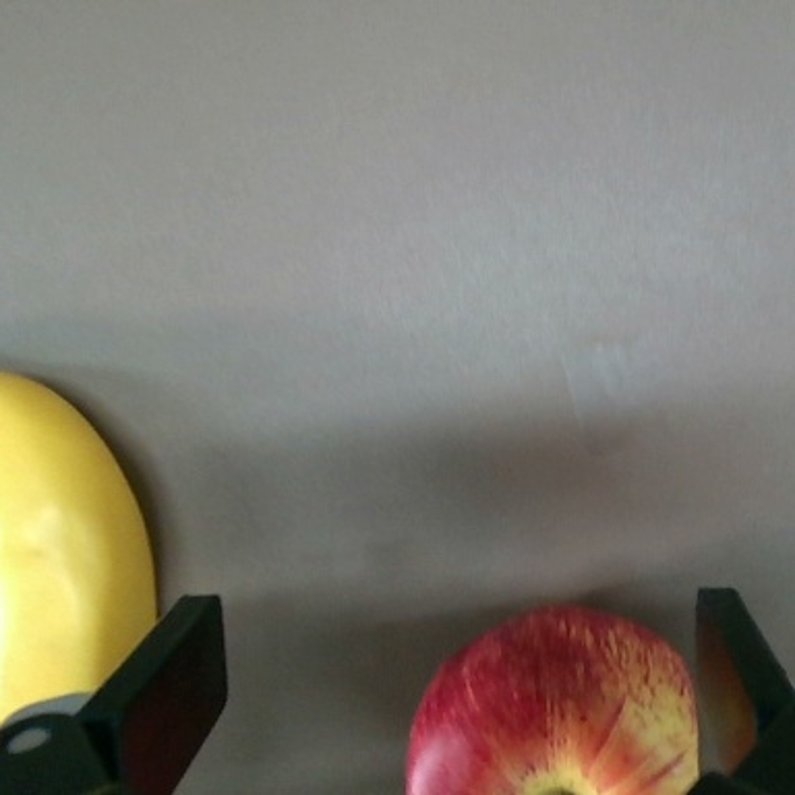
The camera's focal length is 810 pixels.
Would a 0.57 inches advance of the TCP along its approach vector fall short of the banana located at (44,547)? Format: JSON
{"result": true}

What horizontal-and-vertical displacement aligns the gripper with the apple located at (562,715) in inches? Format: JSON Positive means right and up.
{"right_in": 0.8, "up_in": -0.9}

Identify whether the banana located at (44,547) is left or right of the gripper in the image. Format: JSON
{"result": "left"}

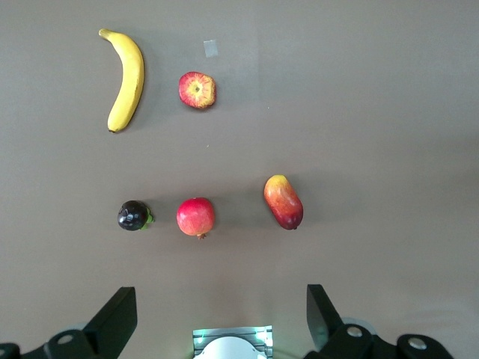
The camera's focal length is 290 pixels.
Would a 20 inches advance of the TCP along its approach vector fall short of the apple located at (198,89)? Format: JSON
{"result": false}

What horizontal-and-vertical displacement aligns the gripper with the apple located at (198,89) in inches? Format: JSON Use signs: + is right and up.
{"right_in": -2.7, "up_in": 7.9}

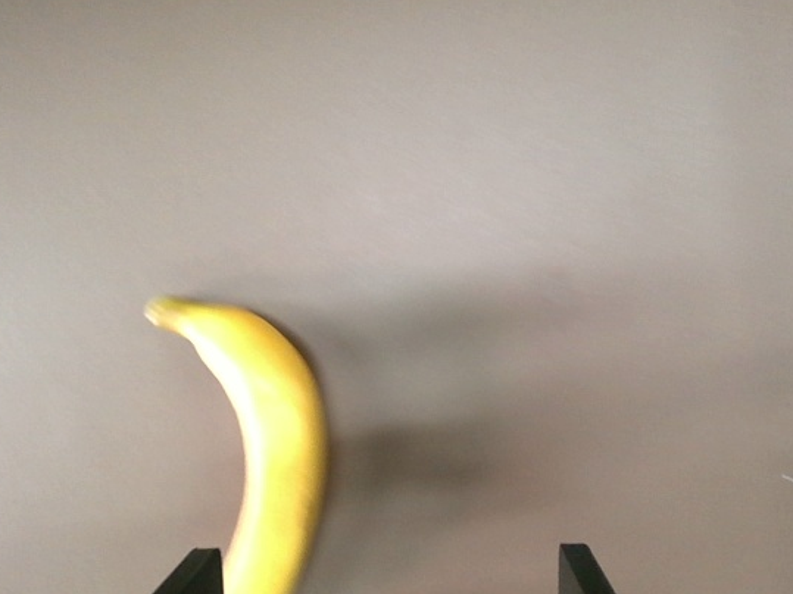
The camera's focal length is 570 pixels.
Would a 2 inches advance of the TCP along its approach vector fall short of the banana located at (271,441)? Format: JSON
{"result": true}

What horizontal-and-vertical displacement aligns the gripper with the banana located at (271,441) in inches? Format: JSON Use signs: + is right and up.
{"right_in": -2.6, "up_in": 0.2}

